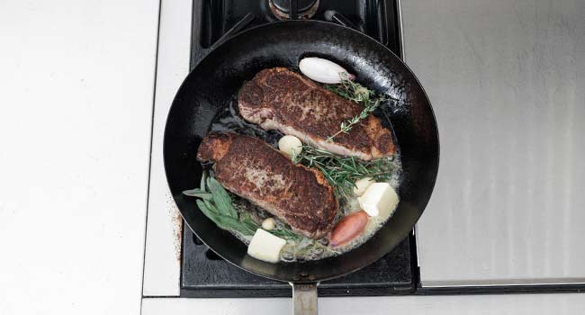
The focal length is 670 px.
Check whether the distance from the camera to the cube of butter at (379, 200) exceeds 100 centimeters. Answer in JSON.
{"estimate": false}

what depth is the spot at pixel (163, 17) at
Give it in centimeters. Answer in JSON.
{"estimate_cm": 82}

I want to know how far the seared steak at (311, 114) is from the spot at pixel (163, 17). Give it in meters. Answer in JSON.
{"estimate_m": 0.23}

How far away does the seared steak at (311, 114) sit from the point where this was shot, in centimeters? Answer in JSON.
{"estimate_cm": 75}

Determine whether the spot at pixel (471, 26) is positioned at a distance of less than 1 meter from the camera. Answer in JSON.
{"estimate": true}

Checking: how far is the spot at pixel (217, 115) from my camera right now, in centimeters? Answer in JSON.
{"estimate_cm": 78}

